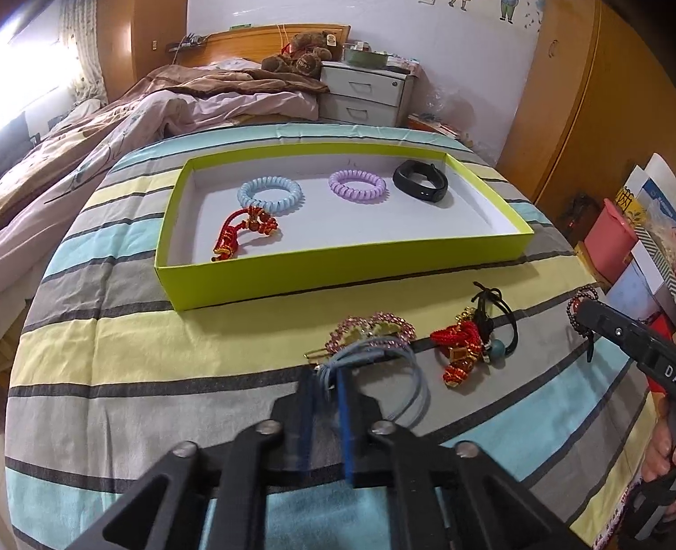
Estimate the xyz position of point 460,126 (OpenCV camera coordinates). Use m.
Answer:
(0.732, -0.908, 1.353)

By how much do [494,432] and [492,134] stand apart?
5.749 ft

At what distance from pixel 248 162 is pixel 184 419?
0.217 metres

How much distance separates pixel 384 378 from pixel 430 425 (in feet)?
0.113

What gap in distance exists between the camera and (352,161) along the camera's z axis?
0.868ft

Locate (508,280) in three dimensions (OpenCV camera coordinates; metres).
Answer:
(0.142, 0.001, 0.196)

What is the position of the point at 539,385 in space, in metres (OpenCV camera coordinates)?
(0.134, 0.067, 0.132)

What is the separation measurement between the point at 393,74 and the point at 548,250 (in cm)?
113.2

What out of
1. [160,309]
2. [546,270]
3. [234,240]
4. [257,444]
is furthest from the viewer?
[546,270]

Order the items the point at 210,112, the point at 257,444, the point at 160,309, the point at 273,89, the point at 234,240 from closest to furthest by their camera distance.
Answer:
the point at 257,444, the point at 160,309, the point at 234,240, the point at 210,112, the point at 273,89

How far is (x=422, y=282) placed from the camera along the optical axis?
17.8 cm

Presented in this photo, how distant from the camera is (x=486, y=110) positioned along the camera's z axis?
4.028ft

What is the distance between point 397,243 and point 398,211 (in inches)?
3.60

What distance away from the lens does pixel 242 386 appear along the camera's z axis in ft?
0.381

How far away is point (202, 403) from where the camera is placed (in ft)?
0.349

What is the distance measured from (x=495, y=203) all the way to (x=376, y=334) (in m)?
0.194

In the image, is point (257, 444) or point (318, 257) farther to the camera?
point (318, 257)

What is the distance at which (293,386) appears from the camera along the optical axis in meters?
0.121

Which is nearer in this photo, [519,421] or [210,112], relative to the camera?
[519,421]

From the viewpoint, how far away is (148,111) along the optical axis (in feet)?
1.538

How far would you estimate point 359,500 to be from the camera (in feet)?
0.283

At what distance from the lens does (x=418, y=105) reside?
132.5 centimetres

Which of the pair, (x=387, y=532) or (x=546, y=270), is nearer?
(x=387, y=532)
